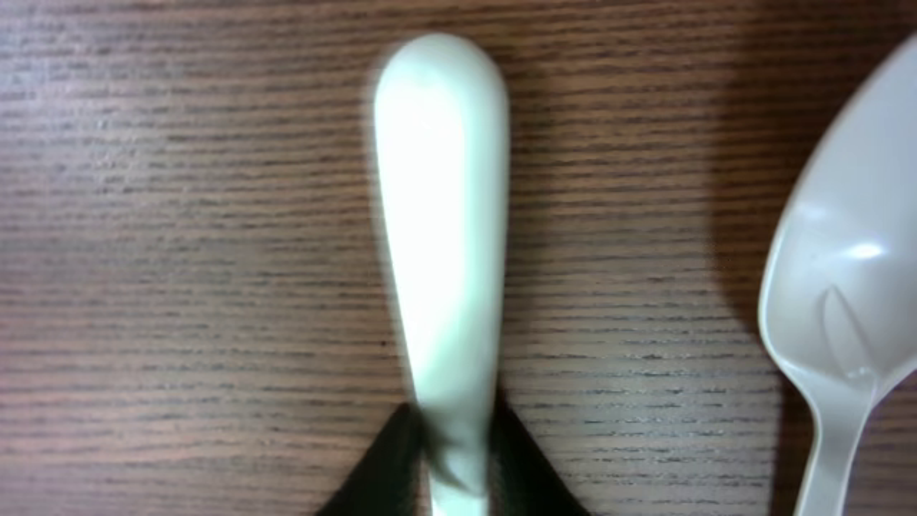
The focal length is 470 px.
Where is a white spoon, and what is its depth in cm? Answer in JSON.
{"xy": [440, 92], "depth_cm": 7.1}
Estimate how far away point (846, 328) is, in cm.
8.2
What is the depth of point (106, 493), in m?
0.104
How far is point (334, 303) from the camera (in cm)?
8.9
